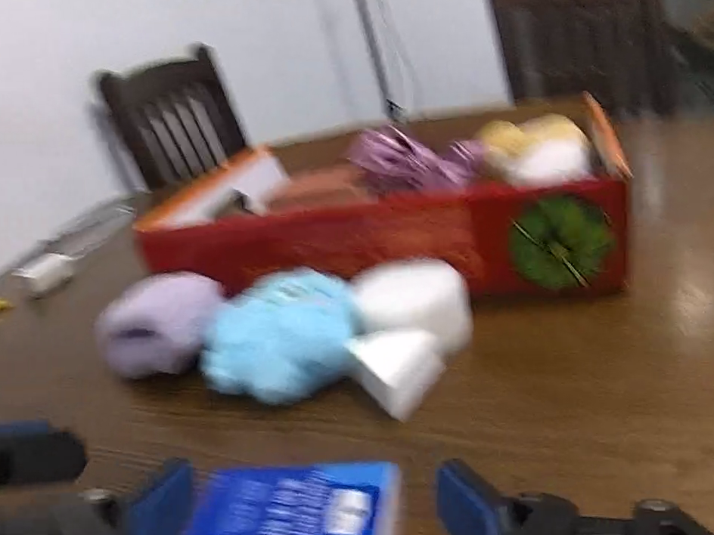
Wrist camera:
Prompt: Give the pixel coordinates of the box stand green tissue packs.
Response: I'd need a view that shows the box stand green tissue packs, and this one doesn't.

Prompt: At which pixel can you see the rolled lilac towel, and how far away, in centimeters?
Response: [156, 325], 30.0 centimetres

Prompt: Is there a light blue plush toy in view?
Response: Yep.

